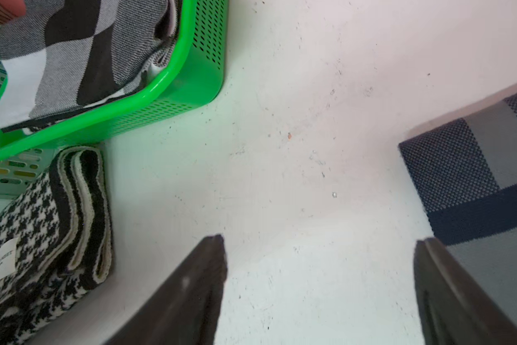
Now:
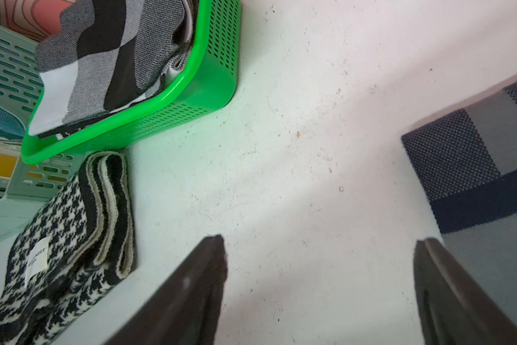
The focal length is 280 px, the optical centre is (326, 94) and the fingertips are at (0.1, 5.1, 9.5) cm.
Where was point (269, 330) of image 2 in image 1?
[258, 338]
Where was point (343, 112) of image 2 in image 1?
[336, 114]
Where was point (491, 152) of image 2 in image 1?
[491, 165]
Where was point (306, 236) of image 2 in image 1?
[297, 243]
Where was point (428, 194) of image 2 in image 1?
[425, 205]
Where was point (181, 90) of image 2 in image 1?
[165, 87]
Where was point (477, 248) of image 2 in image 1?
[475, 263]
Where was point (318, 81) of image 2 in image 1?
[310, 79]
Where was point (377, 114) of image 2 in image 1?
[372, 118]
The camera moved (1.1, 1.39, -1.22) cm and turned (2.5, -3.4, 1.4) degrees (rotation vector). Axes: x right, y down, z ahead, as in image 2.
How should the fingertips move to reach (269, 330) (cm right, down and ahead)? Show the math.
Same point in image 1: (258, 338)
Lens distortion: small
Corrected for the turn = (258, 338) rotated by (-2.5, 3.4, -1.4) degrees = (279, 359)
Shift in y = 359 - 330 = 29 px
Pixels from centre = 359 - 94 = 265 px
Depth = (focal length · move down - pixels from centre · move ahead) / shift = (280 · 1.39 - 265 · (-1.22)) / 29 = (389.2 - (-323.3)) / 29 = 712.5 / 29 = 24.6 cm
Right of the camera ≈ -5.0 cm
Down from the camera ≈ 19.3 cm
Offset = (right, down, depth) - fingertips = (-5.0, 19.3, 24.6) - (0.1, 5.1, 9.5) = (-5.1, 14.2, 15.1) cm
Between the fingers? no
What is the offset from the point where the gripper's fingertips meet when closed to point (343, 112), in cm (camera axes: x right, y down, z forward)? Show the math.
Same point in image 1: (336, 114)
Lens distortion: small
Corrected for the turn = (336, 114) rotated by (-2.5, 3.4, -1.4) degrees = (353, 126)
Shift in y = 126 - 112 = 14 px
Pixels from centre = 126 - 94 = 32 px
Depth = (focal length · move down - pixels from centre · move ahead) / shift = (280 · 1.39 - 32 · (-1.22)) / 14 = (389.2 - (-39.04)) / 14 = 428.24 / 14 = 30.6 cm
Right of the camera ≈ 1.9 cm
Down from the camera ≈ 1.8 cm
Offset = (right, down, depth) - fingertips = (1.9, 1.8, 30.6) - (0.1, 5.1, 9.5) = (1.8, -3.3, 21.1) cm
Between the fingers? no
